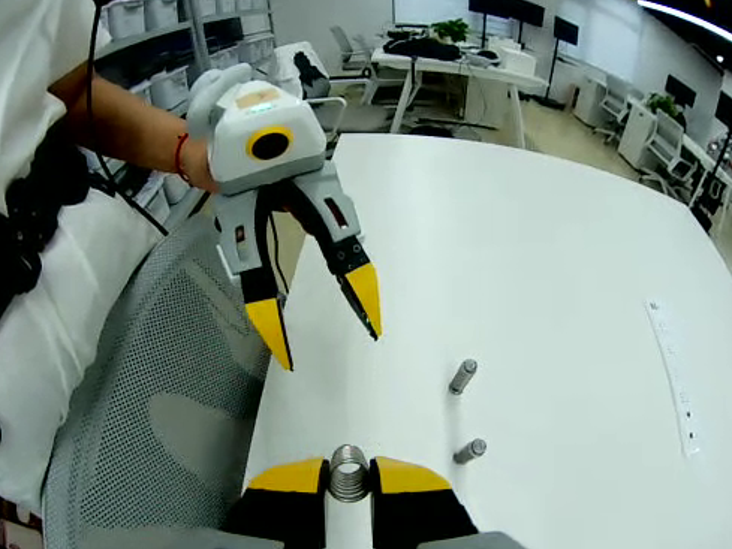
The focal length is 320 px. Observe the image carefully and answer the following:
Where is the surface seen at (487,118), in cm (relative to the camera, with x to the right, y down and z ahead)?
(108.1, -141.5, 243.4)

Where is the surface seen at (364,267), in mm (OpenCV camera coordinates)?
(-1, -5, 212)

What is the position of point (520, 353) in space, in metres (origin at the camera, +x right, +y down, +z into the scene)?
(0.185, 0.090, 0.336)

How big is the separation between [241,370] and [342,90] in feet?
12.413

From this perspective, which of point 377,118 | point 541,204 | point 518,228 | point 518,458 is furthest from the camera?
point 377,118

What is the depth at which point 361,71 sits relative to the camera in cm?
294.5

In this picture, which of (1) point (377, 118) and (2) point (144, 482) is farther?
(1) point (377, 118)

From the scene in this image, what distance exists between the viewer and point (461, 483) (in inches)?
9.56

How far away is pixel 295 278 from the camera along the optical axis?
1.381 ft

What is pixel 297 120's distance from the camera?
165 mm

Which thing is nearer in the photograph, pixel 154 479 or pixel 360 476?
pixel 360 476

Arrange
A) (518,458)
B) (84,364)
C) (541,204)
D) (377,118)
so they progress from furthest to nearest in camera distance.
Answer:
(377,118)
(541,204)
(518,458)
(84,364)

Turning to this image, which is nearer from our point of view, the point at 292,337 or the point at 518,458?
the point at 518,458

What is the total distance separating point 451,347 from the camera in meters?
0.345

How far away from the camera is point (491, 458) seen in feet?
0.845

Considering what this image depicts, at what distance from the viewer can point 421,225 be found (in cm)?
49.0

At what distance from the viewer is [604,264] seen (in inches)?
17.23

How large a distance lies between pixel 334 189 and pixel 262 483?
0.191 m

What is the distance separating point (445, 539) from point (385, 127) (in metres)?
2.059

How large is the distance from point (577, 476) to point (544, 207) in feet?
1.561

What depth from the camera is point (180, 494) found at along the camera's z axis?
21.3 centimetres

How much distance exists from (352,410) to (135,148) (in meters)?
0.360
